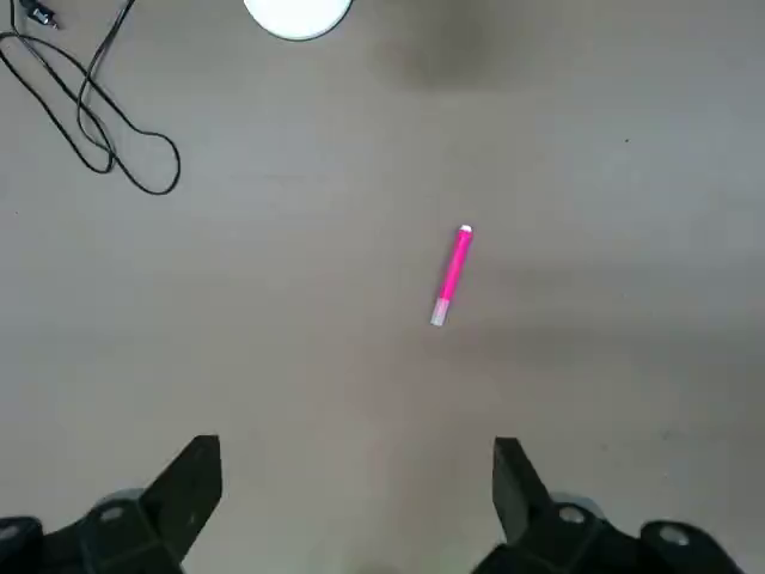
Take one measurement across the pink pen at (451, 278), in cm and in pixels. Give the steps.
Real size ≈ 13.4 cm
Edges: (436, 326), (468, 225)
Apparent size = √((468 - 436)² + (326 - 225)²) = 106 px
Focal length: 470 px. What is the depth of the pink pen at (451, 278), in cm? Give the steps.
Distance = focal length × real size / apparent size = 470 × 13.4 / 106 = 59.4 cm
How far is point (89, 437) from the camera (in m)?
0.658
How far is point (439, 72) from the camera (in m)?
0.560
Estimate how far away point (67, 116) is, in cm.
58.5
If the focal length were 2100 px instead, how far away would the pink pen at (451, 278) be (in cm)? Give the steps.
Distance = focal length × real size / apparent size = 2100 × 13.4 / 106 = 265.5 cm
